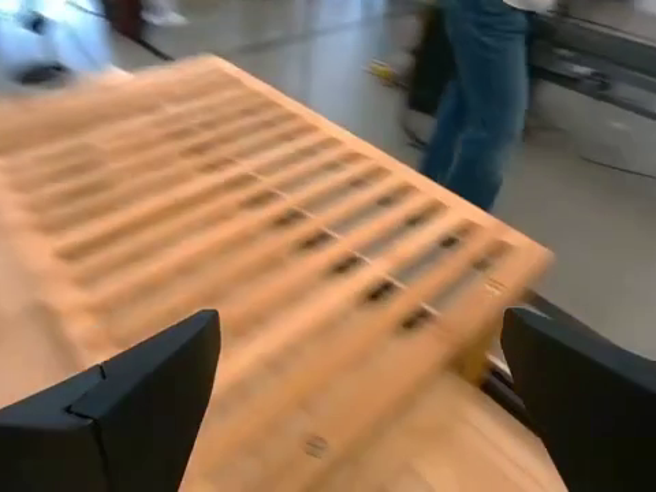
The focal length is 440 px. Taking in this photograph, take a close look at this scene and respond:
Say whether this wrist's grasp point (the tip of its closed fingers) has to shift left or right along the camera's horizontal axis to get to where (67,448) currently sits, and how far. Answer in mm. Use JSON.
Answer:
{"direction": "left", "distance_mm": 41}

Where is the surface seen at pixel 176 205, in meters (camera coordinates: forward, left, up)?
(0.295, 0.101, 0.027)

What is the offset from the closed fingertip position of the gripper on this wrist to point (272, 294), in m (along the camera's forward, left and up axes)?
(0.131, 0.040, -0.007)

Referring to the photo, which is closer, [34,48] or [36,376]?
[36,376]

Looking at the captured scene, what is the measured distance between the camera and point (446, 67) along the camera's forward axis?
7.531ft

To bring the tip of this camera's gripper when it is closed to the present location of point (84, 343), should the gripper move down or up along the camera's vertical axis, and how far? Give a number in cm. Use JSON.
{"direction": "down", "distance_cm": 2.8}

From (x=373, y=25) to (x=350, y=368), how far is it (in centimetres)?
403.9

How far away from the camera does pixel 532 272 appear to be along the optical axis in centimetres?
27.0

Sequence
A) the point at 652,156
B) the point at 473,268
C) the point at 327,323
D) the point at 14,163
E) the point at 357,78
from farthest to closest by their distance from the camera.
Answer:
1. the point at 357,78
2. the point at 652,156
3. the point at 14,163
4. the point at 473,268
5. the point at 327,323

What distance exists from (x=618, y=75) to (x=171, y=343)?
8.964 feet

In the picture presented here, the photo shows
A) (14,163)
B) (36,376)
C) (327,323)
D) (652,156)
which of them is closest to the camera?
(327,323)

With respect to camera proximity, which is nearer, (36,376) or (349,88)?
(36,376)

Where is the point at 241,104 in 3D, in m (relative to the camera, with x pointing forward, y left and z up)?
(0.402, 0.079, 0.128)

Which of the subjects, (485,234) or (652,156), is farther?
(652,156)

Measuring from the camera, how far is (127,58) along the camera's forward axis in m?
3.005

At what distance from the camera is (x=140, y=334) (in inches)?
8.57

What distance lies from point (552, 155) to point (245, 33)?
2.469 m

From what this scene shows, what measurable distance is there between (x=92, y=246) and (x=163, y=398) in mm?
219

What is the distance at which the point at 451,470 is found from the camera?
338 millimetres

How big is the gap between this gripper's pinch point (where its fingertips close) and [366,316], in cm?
12.7

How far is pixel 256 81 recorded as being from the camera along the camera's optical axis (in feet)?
1.440

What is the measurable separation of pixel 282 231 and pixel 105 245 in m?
0.106

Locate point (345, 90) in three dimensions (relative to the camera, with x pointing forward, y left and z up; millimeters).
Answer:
(2809, -108, 980)

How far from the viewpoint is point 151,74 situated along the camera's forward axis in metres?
0.439

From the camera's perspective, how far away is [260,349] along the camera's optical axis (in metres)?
0.216

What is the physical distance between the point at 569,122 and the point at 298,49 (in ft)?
6.271

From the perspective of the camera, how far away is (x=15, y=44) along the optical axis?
10.094 feet
